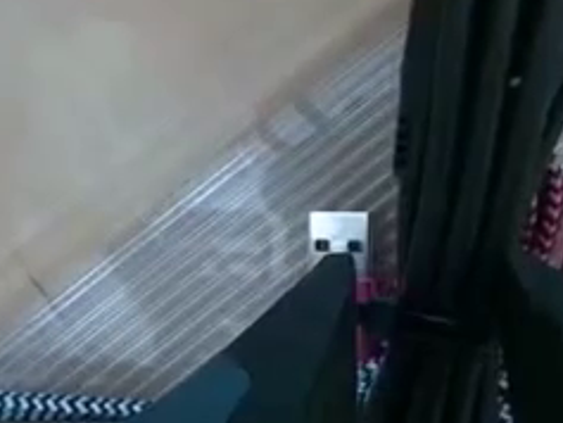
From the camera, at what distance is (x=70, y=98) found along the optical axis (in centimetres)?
15.6

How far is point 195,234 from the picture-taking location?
0.506 feet

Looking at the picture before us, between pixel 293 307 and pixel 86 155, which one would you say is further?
pixel 86 155

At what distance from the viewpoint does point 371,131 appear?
0.15 meters

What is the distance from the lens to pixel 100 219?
0.16 meters

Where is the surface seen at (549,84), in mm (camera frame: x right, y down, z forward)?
(40, -19, 110)

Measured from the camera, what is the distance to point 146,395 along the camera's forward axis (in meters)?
0.16

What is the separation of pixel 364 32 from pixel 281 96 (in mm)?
20

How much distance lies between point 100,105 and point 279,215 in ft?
0.14

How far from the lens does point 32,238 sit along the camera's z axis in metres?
0.16

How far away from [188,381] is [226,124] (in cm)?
8.7

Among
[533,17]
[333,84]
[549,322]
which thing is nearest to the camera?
[549,322]

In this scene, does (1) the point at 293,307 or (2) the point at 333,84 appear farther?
(2) the point at 333,84

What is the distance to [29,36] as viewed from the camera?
0.16 metres

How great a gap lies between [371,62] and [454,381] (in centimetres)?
6.4

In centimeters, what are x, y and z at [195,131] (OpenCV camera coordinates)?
(-1.6, -1.6, 15.3)

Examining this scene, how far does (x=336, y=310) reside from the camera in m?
0.09
